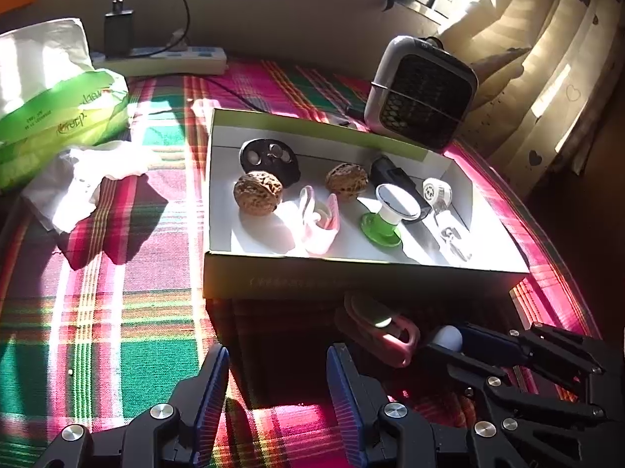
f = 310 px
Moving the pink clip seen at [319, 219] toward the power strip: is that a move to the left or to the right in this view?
Left.

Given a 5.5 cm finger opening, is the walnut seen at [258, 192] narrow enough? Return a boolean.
True

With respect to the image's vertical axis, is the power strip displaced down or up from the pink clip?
Up.

